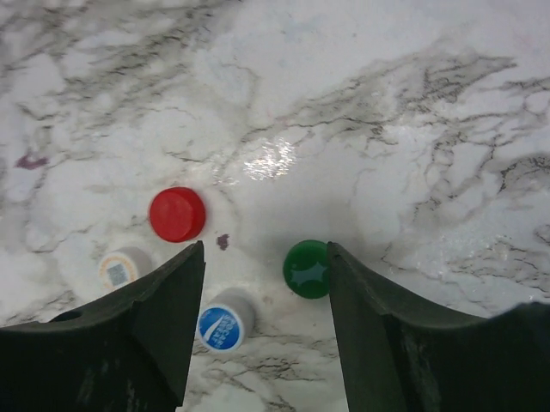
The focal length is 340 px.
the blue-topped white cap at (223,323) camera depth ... 18.4 cm.
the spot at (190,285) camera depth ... 12.5 cm.
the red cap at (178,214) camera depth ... 18.9 cm.
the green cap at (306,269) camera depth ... 17.4 cm.
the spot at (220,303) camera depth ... 18.7 cm.
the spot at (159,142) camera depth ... 20.1 cm.
